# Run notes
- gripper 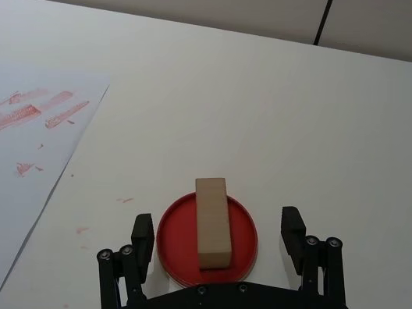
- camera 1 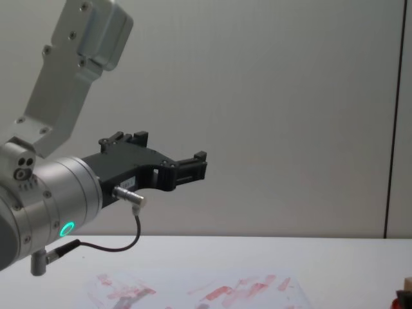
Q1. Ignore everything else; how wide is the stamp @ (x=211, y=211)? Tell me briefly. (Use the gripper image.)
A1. About 0.7 inches, judging by the image.

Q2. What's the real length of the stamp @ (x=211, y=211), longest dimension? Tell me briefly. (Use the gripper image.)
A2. I make the stamp @ (x=211, y=211) about 2.0 inches.

